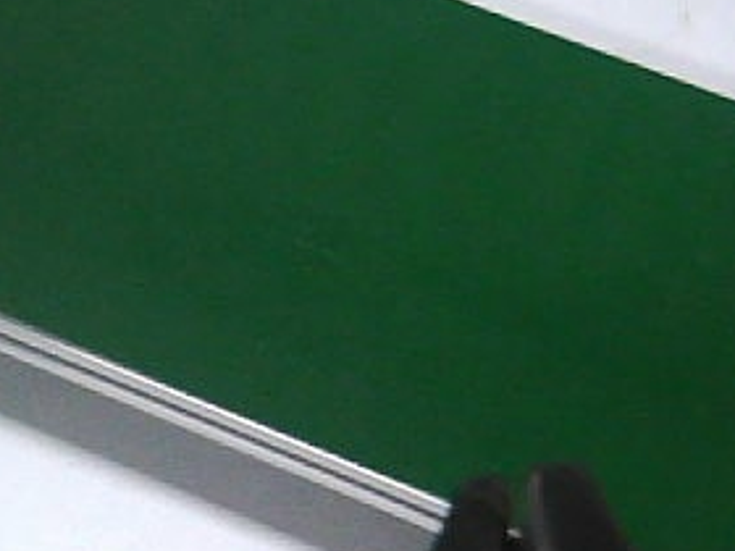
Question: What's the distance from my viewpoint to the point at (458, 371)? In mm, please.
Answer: Around 328 millimeters.

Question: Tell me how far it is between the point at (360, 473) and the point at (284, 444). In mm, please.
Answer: Roughly 20 millimeters.

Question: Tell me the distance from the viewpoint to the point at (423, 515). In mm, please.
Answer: 314 millimeters from the camera.

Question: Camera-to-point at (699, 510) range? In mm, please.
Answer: Depth: 308 millimeters.

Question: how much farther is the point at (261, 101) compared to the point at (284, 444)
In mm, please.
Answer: Approximately 51 millimeters.

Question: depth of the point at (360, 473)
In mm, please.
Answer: Estimated at 315 millimeters.

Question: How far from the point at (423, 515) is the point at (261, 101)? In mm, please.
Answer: I get 129 millimeters.

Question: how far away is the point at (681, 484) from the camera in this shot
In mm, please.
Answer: Somewhere near 312 millimeters.

